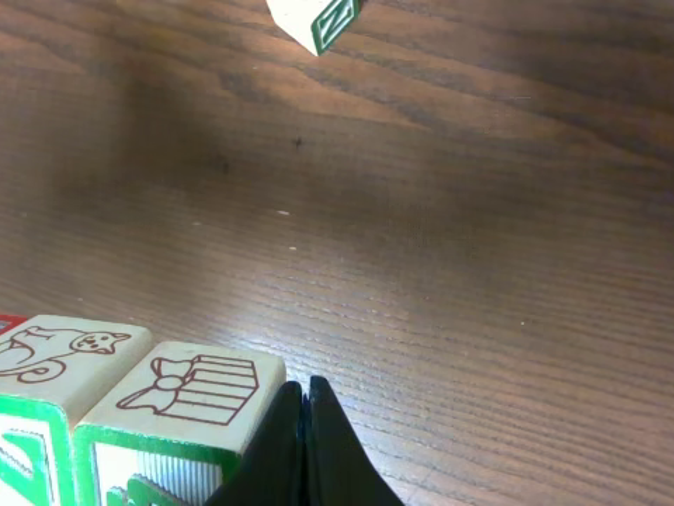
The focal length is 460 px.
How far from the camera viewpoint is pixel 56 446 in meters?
0.08

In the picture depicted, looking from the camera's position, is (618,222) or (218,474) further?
(618,222)

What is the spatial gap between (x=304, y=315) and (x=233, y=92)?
11.7 cm

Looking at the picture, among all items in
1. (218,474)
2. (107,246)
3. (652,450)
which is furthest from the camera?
(107,246)

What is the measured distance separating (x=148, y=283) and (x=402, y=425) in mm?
138

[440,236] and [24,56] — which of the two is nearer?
[440,236]

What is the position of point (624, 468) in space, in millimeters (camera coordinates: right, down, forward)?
(116, 88, 197)

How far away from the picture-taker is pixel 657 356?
0.655 ft

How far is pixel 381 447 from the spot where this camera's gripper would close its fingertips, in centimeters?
12.5

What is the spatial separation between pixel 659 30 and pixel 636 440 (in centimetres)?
17.5

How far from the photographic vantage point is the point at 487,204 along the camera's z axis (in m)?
0.21

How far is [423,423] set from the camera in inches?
8.04

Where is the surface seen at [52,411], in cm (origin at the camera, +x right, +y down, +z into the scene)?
(-4.9, 2.7, 7.4)

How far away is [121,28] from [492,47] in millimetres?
190

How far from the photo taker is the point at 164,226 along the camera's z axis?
0.22 m

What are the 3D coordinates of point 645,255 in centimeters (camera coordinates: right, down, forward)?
(12.8, 0.1, 20.3)

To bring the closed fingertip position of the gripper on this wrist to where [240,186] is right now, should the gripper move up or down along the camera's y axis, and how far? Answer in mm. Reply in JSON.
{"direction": "up", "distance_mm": 67}

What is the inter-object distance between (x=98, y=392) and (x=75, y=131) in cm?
19.9

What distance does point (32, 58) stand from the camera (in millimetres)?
237

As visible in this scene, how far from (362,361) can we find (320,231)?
0.207 ft

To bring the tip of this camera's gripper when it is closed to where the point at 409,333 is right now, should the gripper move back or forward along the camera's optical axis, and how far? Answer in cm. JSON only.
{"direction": "forward", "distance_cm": 11.4}

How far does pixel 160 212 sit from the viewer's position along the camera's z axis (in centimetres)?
22.3

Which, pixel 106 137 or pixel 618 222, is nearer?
pixel 618 222

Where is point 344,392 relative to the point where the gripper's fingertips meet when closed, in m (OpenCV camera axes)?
(0.013, 0.029, 0.114)

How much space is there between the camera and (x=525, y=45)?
0.21m

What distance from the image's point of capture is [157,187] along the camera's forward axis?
0.736 feet

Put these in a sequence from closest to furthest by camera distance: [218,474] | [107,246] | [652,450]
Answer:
[218,474]
[652,450]
[107,246]
